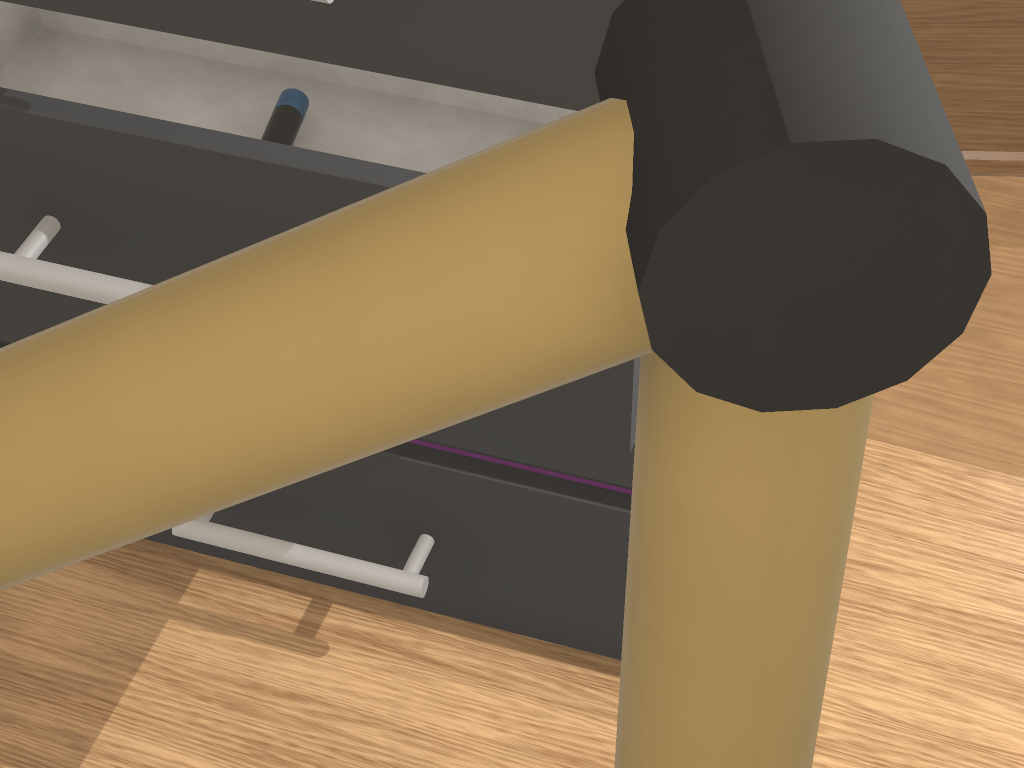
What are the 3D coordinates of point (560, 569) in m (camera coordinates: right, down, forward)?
(0.024, 0.091, 1.032)

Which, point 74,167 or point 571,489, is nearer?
point 74,167

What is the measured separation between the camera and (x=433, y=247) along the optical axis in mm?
546

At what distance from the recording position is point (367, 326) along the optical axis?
551 millimetres

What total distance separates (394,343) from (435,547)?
20.11 inches

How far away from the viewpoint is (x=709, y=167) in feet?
1.61

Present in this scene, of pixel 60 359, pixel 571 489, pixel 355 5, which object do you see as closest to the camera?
pixel 60 359

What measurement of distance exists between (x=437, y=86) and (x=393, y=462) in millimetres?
182

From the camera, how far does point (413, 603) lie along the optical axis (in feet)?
3.57

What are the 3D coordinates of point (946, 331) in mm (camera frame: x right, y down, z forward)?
(109, -13, 527)

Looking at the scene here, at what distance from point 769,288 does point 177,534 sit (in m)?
0.60

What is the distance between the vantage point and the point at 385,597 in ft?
3.58

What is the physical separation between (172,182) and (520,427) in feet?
0.54

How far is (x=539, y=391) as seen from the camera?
0.57 meters

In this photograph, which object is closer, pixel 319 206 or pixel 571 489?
pixel 319 206

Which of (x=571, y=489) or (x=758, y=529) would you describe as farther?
(x=571, y=489)

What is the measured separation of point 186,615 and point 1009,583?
0.43 meters

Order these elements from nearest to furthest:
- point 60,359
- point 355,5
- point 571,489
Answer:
point 60,359 → point 355,5 → point 571,489

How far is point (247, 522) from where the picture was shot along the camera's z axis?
42.84 inches

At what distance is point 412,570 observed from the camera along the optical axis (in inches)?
40.58

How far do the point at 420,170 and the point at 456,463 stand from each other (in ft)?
0.49

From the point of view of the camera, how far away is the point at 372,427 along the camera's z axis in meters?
0.57

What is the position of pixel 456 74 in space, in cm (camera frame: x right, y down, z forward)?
(-2.1, -11.5, 78.1)
